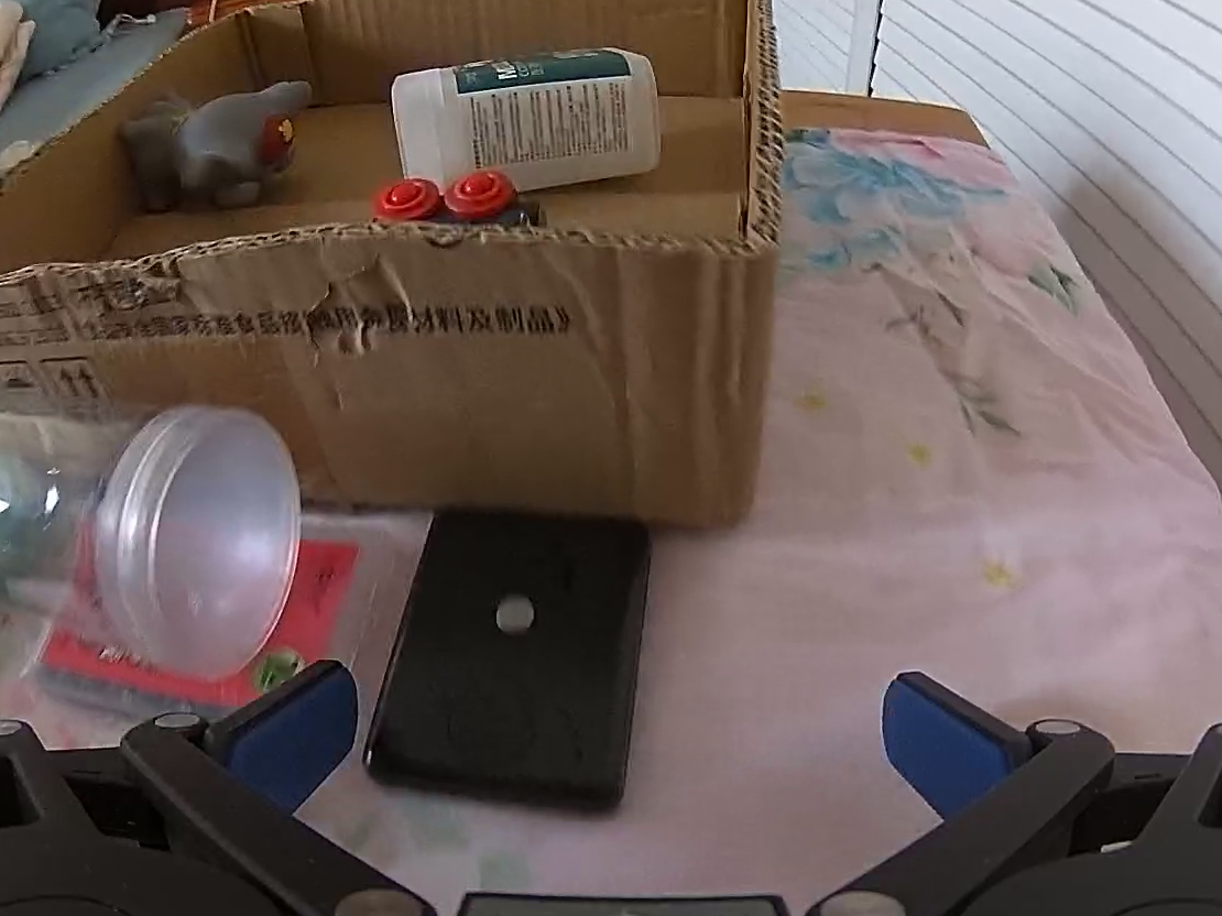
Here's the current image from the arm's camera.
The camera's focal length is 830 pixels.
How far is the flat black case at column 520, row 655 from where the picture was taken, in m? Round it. 0.16 m
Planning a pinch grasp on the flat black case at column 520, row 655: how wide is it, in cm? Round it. 5 cm
